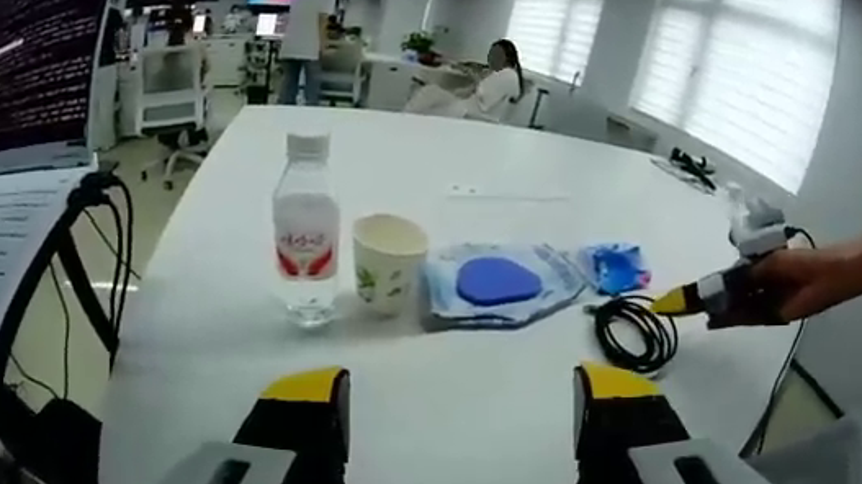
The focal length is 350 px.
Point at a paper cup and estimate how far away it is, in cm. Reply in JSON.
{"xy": [388, 262], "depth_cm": 28.7}
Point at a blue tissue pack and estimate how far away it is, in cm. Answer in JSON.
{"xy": [617, 267], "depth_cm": 49.4}
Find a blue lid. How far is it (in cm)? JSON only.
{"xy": [491, 282], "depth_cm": 39.6}
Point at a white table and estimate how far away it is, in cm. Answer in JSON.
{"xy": [465, 164], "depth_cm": 77.6}
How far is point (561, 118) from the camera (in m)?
2.10
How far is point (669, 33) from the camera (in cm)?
234.1
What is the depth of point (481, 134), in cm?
105.6
